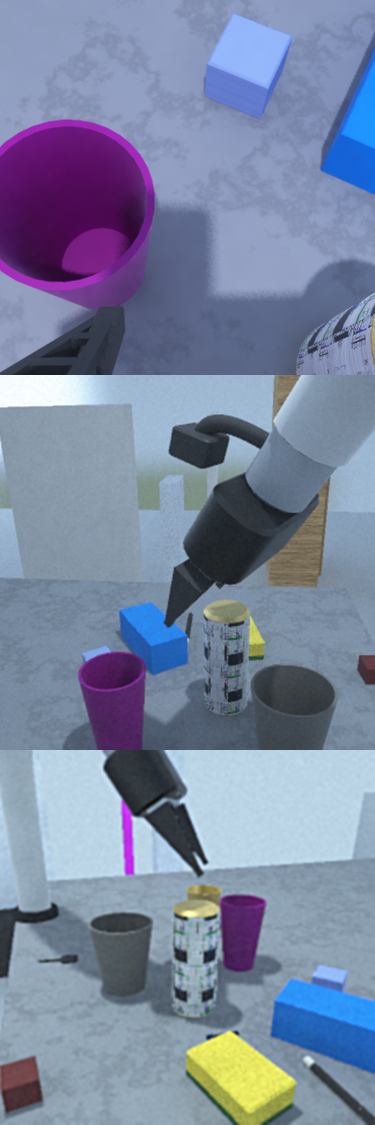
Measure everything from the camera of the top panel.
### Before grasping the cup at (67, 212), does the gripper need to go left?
Yep

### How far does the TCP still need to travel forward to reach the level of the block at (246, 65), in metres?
0.192

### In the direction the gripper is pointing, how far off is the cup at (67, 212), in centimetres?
14.4

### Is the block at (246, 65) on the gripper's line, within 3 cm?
Nope

